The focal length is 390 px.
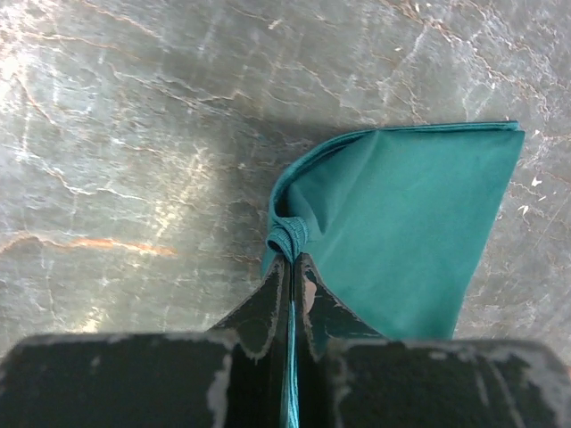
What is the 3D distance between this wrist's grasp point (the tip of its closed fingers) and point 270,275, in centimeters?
3.1

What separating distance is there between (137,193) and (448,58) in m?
0.189

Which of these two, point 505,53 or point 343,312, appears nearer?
point 343,312

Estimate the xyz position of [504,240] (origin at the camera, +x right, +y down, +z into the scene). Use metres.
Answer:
(0.187, 0.022, 0.322)

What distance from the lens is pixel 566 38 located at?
241mm

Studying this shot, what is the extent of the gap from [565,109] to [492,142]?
0.236 ft

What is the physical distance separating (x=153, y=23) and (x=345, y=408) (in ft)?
0.582

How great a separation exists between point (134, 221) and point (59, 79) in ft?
0.245

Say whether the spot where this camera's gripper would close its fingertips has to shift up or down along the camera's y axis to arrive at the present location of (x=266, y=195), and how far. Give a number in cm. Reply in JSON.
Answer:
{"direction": "up", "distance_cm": 3.0}

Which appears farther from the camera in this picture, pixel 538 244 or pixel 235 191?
pixel 538 244

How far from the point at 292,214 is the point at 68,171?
11.0 cm

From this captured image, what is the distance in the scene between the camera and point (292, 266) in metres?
0.133

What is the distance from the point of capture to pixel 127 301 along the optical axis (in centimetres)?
22.7

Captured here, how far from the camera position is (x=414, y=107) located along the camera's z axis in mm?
228

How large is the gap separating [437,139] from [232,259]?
14.9cm

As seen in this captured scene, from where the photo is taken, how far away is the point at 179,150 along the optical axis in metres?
0.195

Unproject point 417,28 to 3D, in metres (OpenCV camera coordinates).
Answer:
(0.072, -0.100, 0.205)

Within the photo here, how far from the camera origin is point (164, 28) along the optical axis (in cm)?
16.8

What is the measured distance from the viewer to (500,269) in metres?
0.341

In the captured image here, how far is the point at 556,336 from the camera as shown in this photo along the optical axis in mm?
448

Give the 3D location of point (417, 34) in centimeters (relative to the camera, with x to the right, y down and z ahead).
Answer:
(7.2, -9.8, 20.7)

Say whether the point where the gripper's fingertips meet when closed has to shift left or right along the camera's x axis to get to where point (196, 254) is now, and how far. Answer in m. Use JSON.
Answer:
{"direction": "left", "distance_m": 0.055}

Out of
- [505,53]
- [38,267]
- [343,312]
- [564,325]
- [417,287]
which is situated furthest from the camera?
[564,325]

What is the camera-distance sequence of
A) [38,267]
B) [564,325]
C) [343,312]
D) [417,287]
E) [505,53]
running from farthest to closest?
1. [564,325]
2. [417,287]
3. [505,53]
4. [38,267]
5. [343,312]

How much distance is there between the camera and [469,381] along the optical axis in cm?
3.0

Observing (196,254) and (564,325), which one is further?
(564,325)

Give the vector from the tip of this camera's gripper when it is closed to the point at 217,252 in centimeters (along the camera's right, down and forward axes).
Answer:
(-4.3, 0.4, 8.3)
